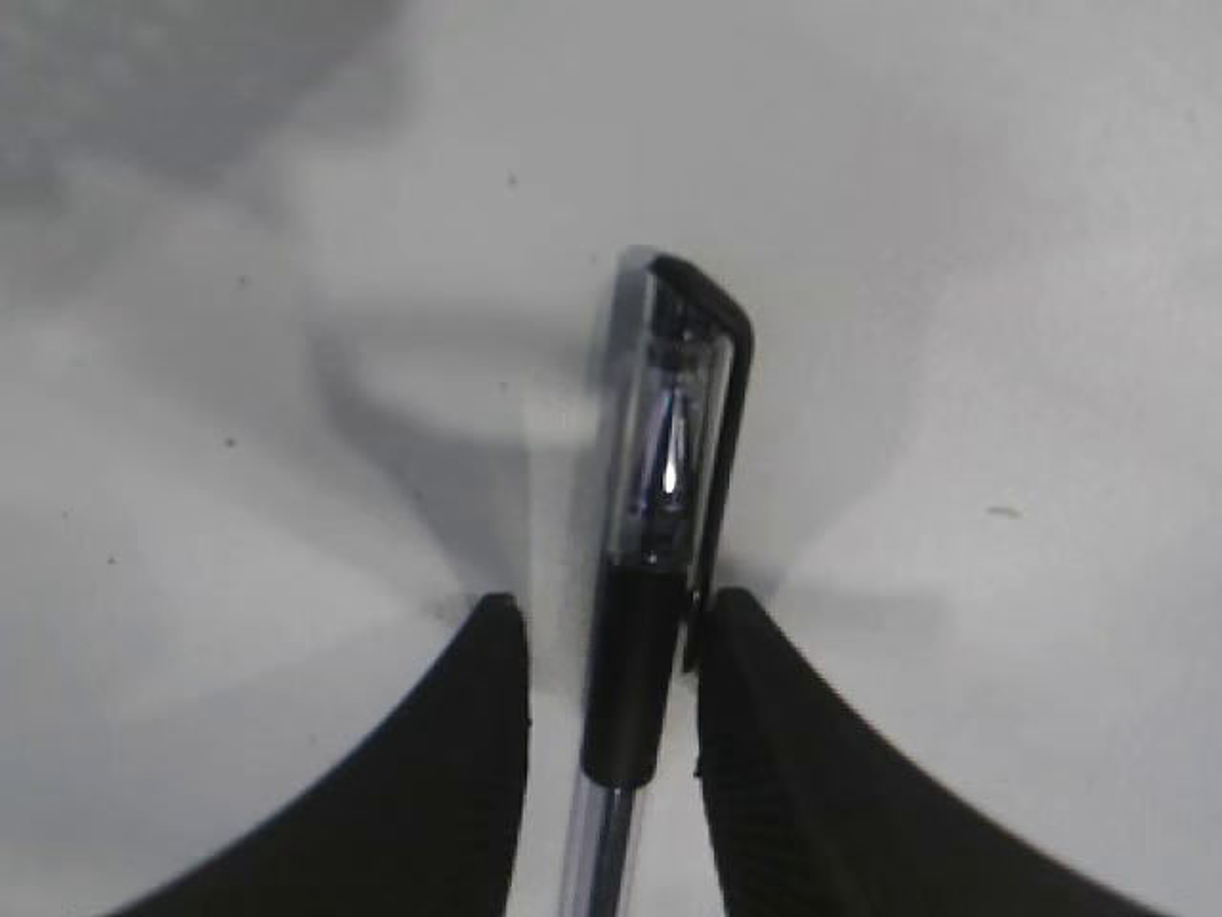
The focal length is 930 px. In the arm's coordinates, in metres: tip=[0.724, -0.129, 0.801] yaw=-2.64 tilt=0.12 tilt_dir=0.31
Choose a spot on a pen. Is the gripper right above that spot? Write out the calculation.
Pen: at (650, 633)
Spot straight below the gripper: (605, 617)
Gap right in the image ~ 0.006 m
Gap up in the image ~ 0.000 m
Image right, in the arm's axes = (cos(yaw), sin(yaw)) = (cos(-2.64), sin(-2.64)) = (-0.877, -0.481)
Image up, in the arm's axes = (-sin(yaw), cos(yaw)) = (0.481, -0.877)
Move = gap right * image right + gap up * image up = 0.006 * (-0.877, -0.481) + 0.000 * (0.481, -0.877) = (-0.005, -0.003) m
New position = tip + move = (0.724, -0.129) + (-0.005, -0.003) = (0.719, -0.132) m
Distance to move = sqrt((-0.005)**2 + (-0.003)**2) = 0.006 m
Lined up (within 0.02 m)? 0.006 < 0.02, so yes
